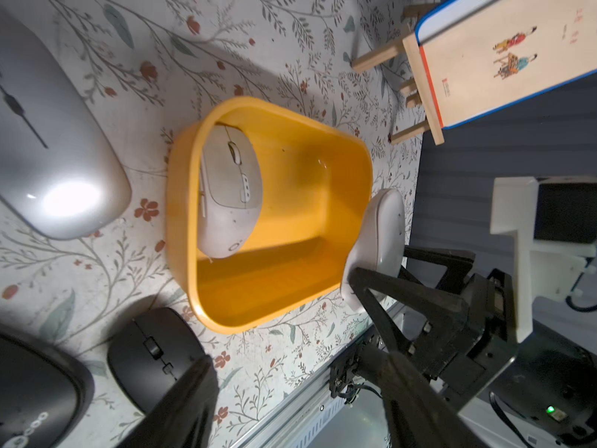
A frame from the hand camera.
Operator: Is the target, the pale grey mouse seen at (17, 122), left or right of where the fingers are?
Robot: Left
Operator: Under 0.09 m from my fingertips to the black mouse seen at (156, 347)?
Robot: No
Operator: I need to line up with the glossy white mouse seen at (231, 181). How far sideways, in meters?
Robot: 0.05 m to the left
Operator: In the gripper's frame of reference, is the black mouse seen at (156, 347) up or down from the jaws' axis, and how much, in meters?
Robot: 0.08 m down
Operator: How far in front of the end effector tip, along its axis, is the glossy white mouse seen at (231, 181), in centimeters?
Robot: 12 cm
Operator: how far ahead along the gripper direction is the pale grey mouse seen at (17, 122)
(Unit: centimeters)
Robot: 7 cm
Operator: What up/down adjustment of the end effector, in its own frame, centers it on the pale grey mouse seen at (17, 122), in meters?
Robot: 0.07 m up
